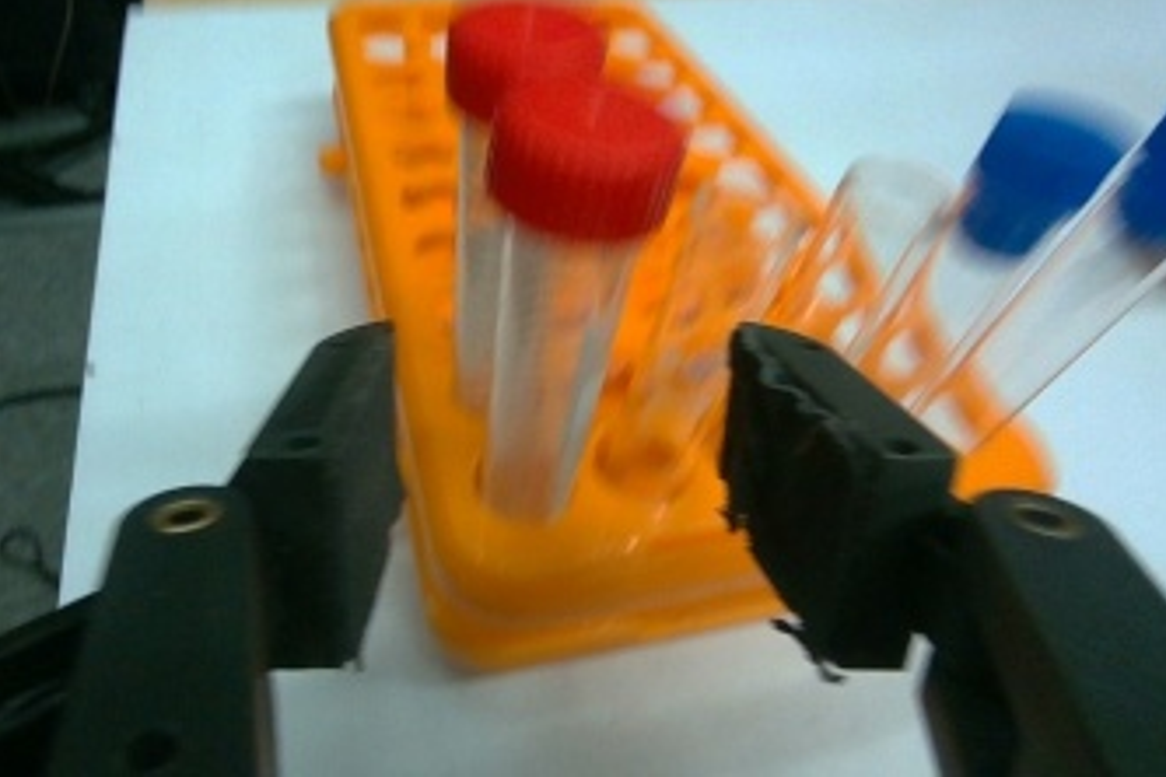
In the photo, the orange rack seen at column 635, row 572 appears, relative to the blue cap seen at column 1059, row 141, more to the left.
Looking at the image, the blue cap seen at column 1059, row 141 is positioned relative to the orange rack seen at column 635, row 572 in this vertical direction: up.
